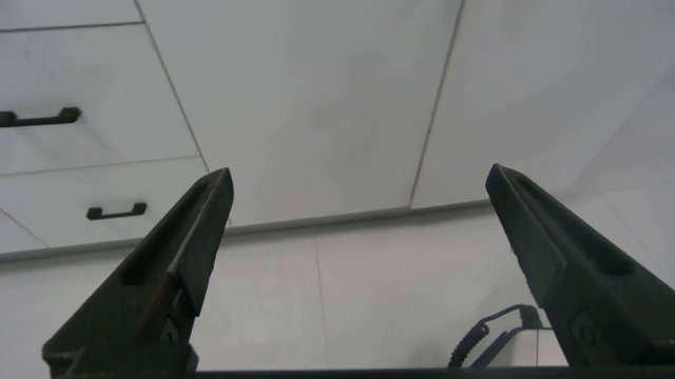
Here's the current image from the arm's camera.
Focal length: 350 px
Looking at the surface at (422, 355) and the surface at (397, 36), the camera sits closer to the surface at (397, 36).
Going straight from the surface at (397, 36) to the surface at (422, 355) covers 57.8 cm.
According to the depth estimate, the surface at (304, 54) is 45.4 cm from the camera.
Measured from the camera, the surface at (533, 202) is 10.7 cm away.
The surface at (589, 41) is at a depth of 49.5 cm.
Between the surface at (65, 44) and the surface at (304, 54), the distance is 27.9 cm.
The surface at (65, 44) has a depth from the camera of 40.4 cm.
